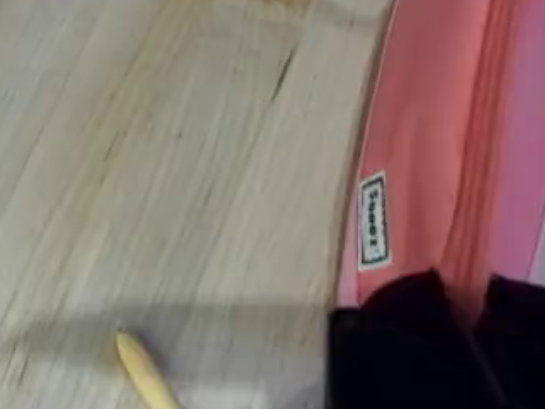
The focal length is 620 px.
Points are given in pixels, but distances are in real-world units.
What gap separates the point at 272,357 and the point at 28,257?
0.371 feet

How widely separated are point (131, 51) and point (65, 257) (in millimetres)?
102

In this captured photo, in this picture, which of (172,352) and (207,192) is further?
(207,192)

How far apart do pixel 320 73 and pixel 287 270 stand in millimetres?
98

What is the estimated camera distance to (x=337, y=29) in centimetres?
30.9

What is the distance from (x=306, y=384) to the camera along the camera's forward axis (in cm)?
26.0

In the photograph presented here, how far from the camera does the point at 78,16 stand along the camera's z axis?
0.305 metres

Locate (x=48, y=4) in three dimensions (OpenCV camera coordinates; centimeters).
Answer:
(-10.6, -9.5, 30.7)

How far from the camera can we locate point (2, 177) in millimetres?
281

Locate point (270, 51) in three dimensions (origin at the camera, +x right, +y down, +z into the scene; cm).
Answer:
(0.0, -7.4, 30.4)

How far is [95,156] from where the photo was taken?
0.937ft

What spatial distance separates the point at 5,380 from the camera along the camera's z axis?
0.257 meters

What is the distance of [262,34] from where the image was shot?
1.005 ft

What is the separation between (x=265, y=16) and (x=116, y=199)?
4.55 inches

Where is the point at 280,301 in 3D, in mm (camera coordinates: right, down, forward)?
(4, 43, 270)

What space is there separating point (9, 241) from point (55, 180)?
0.107 feet

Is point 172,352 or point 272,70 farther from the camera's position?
point 272,70

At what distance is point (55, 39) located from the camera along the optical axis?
30.2 cm

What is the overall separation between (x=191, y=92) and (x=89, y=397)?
5.63 inches

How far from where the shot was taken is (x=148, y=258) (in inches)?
10.76

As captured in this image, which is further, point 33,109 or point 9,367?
point 33,109
